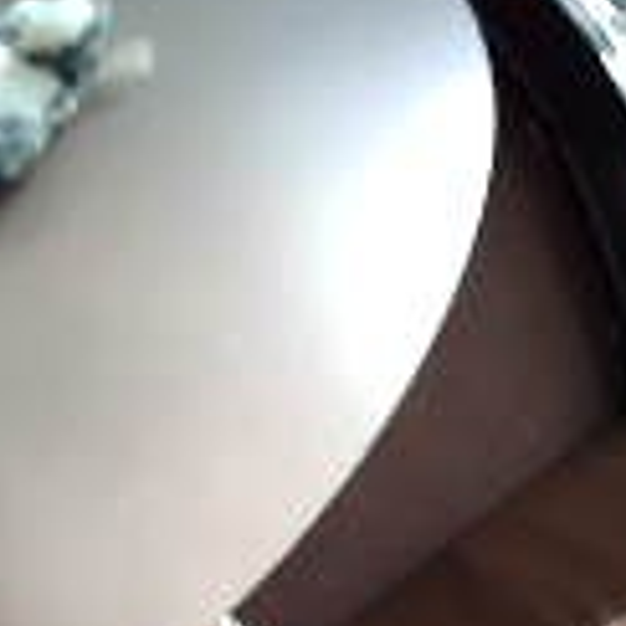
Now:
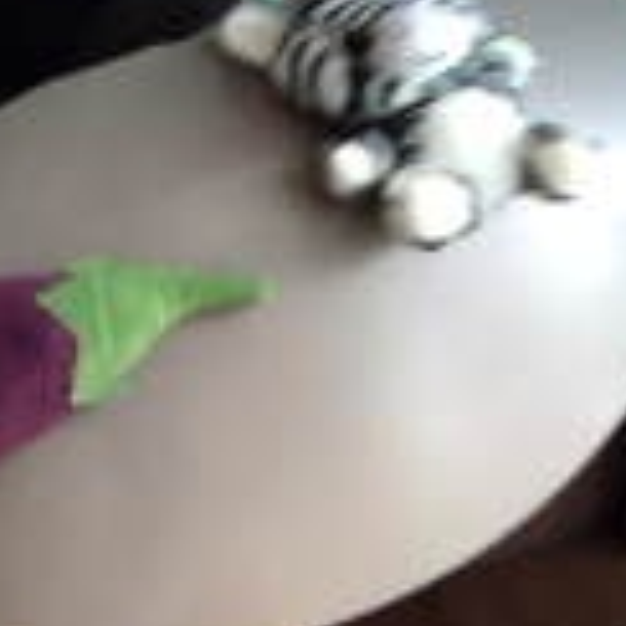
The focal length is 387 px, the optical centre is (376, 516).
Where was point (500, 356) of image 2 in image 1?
[189, 226]
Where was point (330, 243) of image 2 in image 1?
out of view
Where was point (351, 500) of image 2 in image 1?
[87, 493]
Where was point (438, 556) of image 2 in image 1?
[266, 517]
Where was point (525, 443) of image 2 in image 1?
[309, 310]
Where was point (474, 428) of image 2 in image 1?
[203, 327]
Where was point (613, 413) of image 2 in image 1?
[453, 221]
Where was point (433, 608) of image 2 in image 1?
[460, 569]
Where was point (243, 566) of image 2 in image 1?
[28, 616]
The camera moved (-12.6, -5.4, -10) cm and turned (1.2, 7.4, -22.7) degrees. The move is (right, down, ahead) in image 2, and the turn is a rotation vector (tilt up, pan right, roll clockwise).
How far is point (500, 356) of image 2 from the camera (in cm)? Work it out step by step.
Match in image 1: (189, 226)
Lens distortion: too large to triangulate
Depth ≈ 23.4 cm
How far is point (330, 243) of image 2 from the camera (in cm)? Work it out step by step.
Match in image 1: out of view, so can't triangulate
Depth ≈ 16.8 cm
